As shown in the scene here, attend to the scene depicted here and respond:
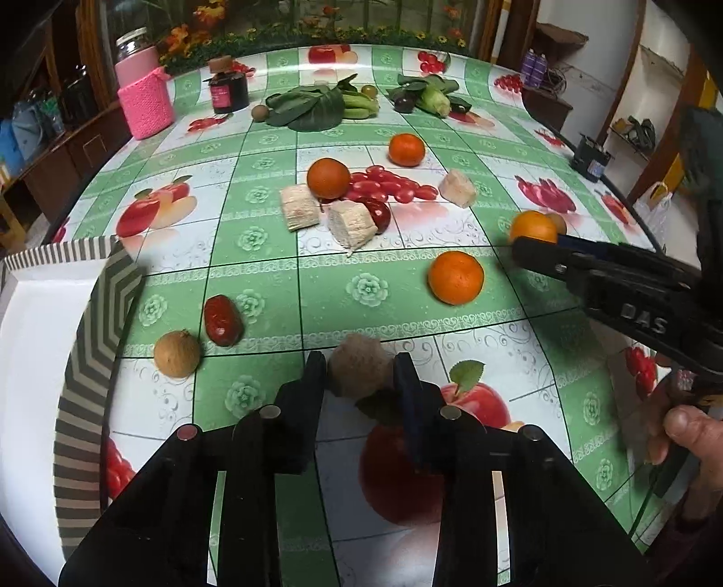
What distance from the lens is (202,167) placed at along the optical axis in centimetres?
22.2

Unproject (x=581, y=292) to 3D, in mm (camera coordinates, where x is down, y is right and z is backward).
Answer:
(-1, 94, -89)

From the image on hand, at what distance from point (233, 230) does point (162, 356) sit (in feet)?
0.34

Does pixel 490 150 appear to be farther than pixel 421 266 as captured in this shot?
Yes

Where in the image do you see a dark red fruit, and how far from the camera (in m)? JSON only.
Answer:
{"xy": [378, 215], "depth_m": 0.166}

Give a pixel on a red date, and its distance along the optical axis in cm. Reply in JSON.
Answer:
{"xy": [222, 314], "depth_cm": 12.6}

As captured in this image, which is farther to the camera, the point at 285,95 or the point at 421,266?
the point at 285,95

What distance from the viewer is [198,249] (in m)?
0.17

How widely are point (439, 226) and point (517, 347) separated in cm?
10.0

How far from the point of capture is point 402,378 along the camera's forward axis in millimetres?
99

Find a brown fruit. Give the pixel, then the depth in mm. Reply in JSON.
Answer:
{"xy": [176, 353], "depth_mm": 107}

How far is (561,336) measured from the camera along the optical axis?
0.476 feet

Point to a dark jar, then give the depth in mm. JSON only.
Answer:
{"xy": [228, 90], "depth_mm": 279}

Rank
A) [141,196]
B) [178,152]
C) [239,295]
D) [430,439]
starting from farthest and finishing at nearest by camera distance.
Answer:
[178,152]
[141,196]
[239,295]
[430,439]

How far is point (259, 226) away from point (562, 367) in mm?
218

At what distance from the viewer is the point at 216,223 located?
179 mm

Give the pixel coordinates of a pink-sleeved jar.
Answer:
(143, 101)

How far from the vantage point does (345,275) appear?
161 millimetres

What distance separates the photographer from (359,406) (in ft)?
0.39

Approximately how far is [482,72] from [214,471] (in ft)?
2.26

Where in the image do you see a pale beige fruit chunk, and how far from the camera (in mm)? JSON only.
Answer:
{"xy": [359, 369], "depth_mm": 110}

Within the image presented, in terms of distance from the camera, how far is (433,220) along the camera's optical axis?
0.19 metres

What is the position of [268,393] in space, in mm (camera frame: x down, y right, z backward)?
(46, -42, -119)
